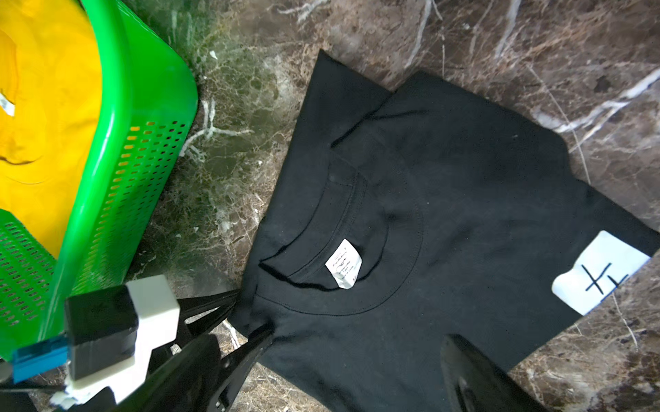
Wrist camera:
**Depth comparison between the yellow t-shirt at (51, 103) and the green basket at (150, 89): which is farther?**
The yellow t-shirt

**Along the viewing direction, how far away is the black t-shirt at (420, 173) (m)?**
0.169 m

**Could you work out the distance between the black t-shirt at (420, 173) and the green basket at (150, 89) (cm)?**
20.1 cm

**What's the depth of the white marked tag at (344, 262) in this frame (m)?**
0.201 m

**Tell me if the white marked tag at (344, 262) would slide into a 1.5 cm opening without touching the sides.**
No

